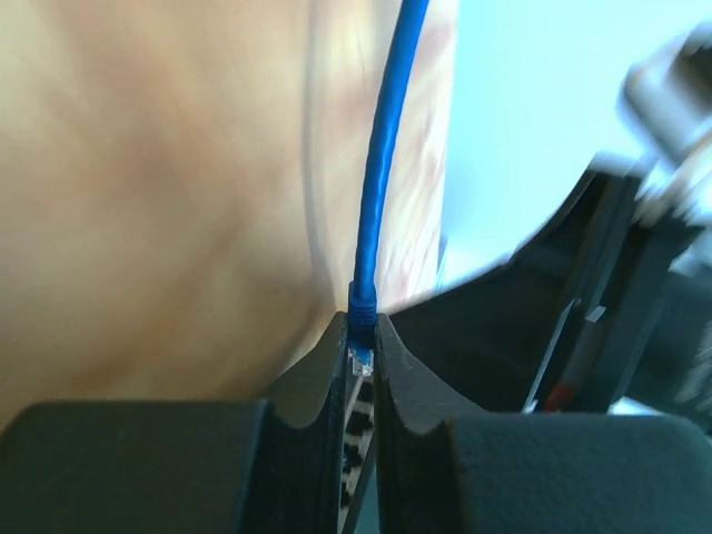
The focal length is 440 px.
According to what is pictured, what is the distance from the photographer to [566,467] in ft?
0.102

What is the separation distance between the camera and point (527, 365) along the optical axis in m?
0.154

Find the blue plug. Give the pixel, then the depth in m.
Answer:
[359,354], 0.145 m

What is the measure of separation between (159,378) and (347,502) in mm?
104

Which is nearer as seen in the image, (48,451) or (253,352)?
(48,451)

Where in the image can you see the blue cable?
[385, 134]

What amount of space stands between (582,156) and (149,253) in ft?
1.500

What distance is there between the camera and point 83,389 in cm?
6.2

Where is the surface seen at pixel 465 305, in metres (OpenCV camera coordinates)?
(0.040, 0.014, 0.170)

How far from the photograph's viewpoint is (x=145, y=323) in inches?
2.84

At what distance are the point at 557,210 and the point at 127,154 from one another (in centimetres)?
13.4

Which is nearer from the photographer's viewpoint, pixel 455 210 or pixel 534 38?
pixel 534 38

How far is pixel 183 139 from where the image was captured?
74 millimetres

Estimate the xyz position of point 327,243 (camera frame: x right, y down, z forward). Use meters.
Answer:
(-0.012, -0.009, 0.148)

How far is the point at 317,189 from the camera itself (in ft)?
0.436

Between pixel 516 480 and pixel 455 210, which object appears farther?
pixel 455 210

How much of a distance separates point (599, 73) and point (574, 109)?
0.035m

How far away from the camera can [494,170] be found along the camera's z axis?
470mm

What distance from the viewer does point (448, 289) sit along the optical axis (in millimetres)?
174
